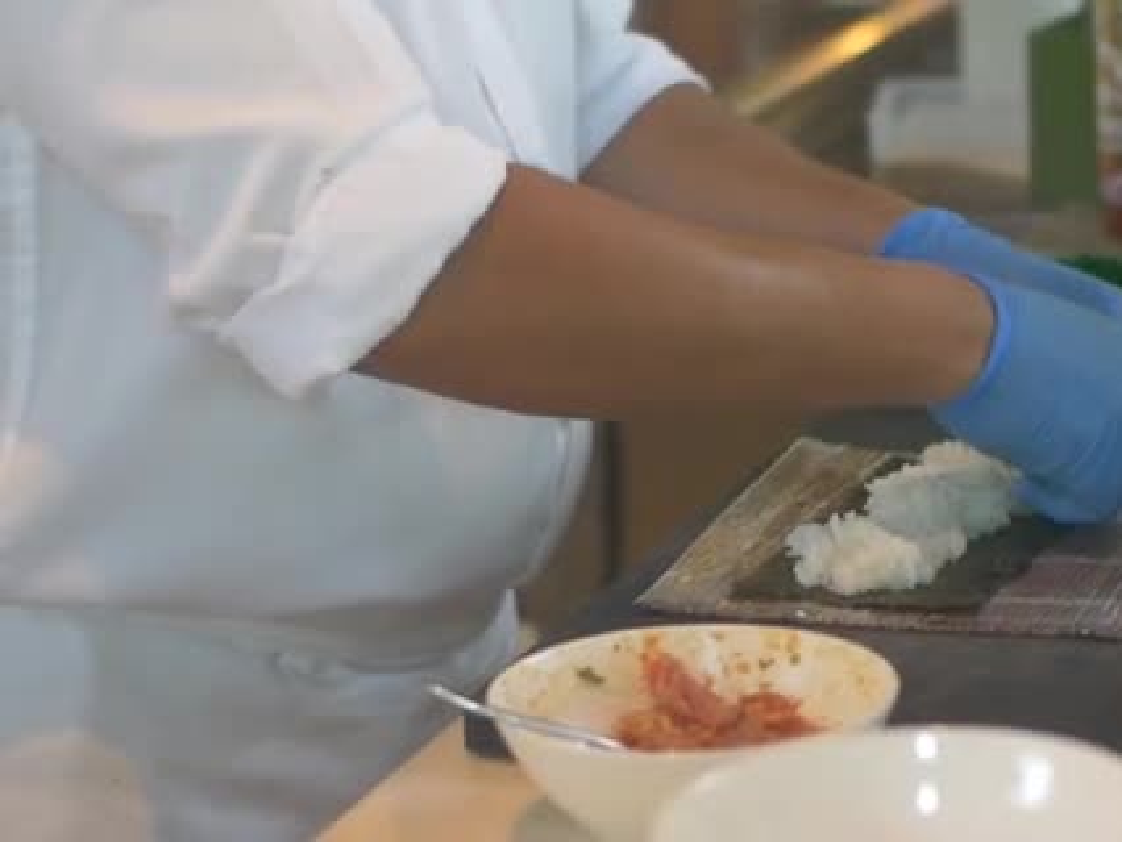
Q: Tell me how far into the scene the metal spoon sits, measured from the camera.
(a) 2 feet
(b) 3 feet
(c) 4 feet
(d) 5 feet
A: d
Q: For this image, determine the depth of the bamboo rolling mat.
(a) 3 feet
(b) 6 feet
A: b
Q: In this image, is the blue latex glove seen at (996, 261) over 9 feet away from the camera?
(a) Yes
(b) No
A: b
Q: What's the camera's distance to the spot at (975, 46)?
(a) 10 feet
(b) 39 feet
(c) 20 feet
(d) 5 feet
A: a
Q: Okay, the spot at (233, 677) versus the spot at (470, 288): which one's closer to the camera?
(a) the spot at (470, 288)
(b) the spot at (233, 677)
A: a
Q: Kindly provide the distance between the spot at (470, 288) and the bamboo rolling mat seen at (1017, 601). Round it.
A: 1 foot
